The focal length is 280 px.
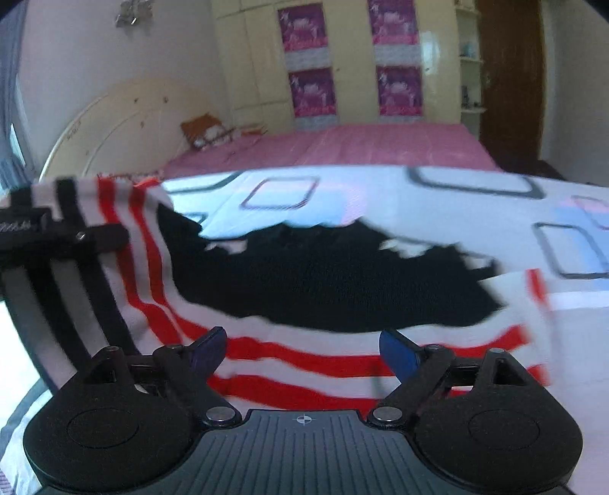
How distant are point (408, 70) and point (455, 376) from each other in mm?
2519

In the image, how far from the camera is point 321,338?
0.645 ft

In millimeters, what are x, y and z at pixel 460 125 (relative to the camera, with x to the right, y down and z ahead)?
(1047, -930, 1546)

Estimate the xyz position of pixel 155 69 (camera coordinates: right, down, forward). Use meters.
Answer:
(-0.988, -1.278, 1.359)

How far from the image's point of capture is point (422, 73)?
1.820 m

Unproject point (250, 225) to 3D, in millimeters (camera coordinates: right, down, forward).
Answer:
(-72, -50, 363)

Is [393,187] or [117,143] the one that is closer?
[393,187]

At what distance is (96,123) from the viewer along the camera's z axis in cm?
101.7

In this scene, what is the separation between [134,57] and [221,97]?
40.42 inches

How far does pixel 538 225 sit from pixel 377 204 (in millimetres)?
227

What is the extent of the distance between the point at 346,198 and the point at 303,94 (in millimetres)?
2253

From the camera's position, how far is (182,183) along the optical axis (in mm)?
553

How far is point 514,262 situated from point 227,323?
0.283m

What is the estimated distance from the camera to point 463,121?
214.0 cm

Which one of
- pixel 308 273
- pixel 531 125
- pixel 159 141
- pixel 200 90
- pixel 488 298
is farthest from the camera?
pixel 531 125

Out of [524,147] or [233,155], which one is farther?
[524,147]

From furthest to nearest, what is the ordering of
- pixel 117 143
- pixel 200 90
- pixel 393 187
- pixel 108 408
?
pixel 200 90
pixel 117 143
pixel 393 187
pixel 108 408

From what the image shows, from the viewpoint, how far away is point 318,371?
0.175 meters

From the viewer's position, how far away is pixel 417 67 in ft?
5.889

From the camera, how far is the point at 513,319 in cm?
17.6

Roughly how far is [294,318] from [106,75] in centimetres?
175.4

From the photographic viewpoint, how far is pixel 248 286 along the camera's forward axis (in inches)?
9.99
